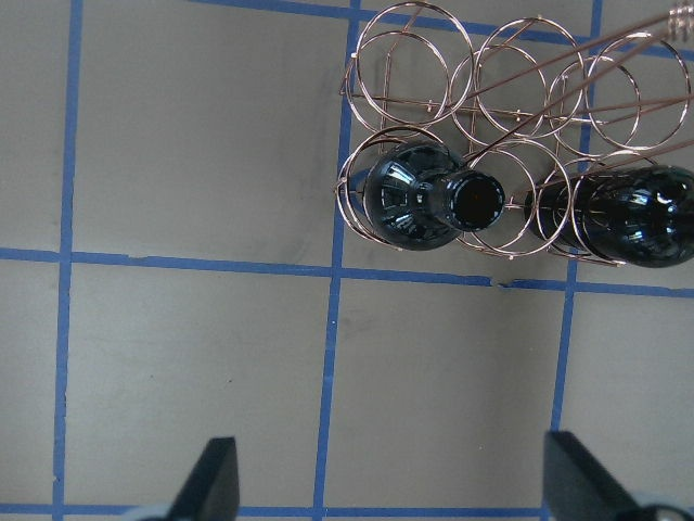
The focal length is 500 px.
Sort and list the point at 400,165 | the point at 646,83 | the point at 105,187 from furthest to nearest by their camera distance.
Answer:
the point at 646,83
the point at 105,187
the point at 400,165

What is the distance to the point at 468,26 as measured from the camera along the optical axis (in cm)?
47.4

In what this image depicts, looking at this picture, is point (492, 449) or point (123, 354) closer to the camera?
point (123, 354)

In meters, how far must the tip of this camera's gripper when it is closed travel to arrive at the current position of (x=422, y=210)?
0.16

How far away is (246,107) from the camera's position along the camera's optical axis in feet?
1.50

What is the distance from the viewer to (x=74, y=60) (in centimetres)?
43.7

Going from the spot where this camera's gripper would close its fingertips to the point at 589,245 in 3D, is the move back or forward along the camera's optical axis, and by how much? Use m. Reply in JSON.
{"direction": "forward", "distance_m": 0.220}

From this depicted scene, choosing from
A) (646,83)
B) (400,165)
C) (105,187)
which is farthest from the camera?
(646,83)

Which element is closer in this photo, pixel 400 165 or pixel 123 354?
pixel 400 165

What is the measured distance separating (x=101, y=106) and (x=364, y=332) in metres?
0.32

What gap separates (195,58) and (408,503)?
474mm

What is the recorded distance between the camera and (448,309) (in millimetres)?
494

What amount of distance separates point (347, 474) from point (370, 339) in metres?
0.14

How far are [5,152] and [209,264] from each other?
0.657ft

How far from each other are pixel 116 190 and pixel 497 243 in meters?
0.36

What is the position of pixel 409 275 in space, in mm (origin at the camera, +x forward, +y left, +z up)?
(487, -54, -17)

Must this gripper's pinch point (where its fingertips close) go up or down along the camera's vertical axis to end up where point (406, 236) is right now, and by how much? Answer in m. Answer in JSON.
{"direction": "up", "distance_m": 0.073}

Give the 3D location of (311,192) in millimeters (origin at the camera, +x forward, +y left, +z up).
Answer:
(469, 39, 61)

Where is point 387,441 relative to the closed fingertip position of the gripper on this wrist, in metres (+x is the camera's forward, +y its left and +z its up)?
(0.339, -0.023, -0.123)

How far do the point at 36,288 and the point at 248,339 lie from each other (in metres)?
0.20

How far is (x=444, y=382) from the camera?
0.50m

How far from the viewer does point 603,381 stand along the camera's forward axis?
51.8 centimetres

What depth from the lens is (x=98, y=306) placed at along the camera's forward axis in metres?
0.46

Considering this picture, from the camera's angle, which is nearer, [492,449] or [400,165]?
[400,165]

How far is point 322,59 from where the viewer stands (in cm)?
46.0

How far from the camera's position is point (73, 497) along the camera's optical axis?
0.47 metres

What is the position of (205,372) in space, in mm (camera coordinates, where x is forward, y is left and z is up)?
(474, 140, -109)
